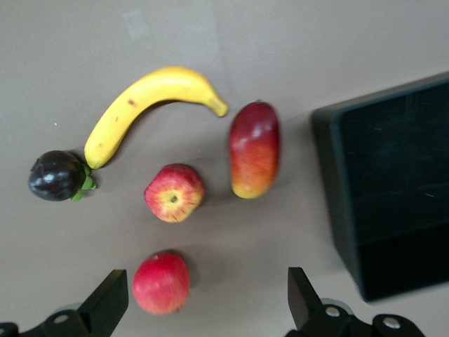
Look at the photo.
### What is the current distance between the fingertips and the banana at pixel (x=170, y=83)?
222 mm

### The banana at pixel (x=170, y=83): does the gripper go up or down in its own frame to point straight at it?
up

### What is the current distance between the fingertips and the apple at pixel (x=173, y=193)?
167 mm

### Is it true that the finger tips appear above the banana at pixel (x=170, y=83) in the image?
no

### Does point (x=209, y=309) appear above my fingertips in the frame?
no

